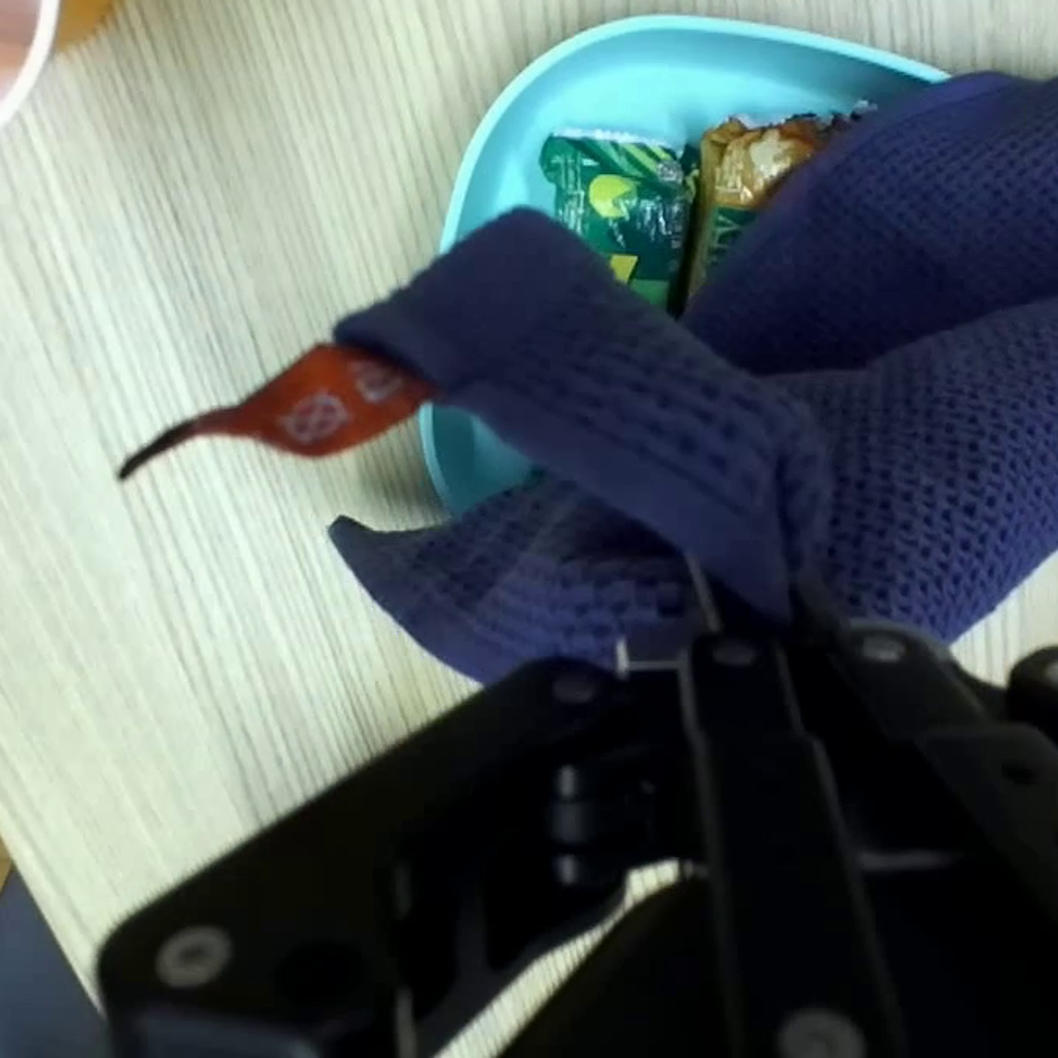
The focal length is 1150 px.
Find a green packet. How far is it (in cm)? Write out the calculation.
Position in the image: (619, 173)
Edge pixels: (553, 204), (686, 229)
Size in the image = √((686 - 553)² + (229 - 204)²) = 135 px
Physical size ≈ 4.0 cm
Depth = focal length × physical size / size in the image = 1150 × 4.0 / 135 = 34.1 cm
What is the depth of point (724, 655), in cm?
12.5
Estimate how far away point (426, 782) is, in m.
0.105
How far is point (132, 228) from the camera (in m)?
0.360
